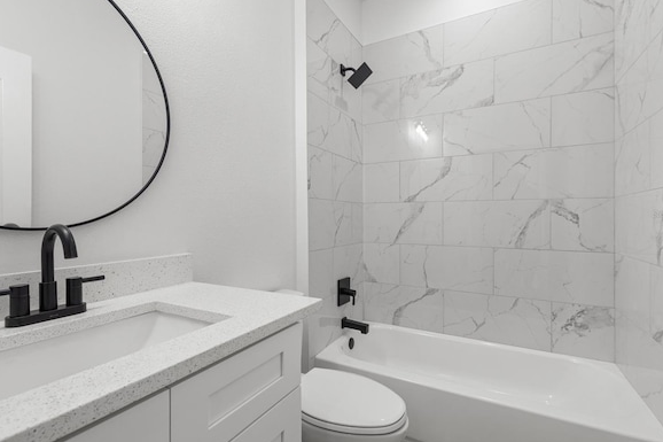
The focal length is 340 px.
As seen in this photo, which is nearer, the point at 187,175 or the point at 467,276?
the point at 187,175

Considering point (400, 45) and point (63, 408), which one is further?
point (400, 45)

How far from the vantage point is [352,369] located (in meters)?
1.82

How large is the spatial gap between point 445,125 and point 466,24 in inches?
26.0

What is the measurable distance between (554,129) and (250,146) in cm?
174

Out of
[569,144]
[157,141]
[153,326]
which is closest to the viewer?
[153,326]

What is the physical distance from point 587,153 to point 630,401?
4.06ft

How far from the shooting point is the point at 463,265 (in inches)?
87.6

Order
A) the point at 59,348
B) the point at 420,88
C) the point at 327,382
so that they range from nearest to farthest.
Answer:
the point at 59,348 < the point at 327,382 < the point at 420,88

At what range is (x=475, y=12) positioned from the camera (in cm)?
217

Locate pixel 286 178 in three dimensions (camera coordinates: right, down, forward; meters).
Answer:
(-0.24, -0.23, 1.79)

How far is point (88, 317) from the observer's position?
30.5 inches

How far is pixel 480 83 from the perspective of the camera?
2154mm

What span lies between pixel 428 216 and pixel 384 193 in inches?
13.9

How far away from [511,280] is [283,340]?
1.78 meters

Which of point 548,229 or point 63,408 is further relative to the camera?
point 548,229

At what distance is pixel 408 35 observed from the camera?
2367 mm

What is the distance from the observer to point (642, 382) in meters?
1.52

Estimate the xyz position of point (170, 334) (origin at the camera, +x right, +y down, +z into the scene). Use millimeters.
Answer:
(-421, 296, 880)

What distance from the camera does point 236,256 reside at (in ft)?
4.76

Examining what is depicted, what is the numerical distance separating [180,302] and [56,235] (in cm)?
33

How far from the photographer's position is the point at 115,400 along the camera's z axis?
18.0 inches

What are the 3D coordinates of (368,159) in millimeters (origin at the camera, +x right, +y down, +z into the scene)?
(278, -466, 2529)
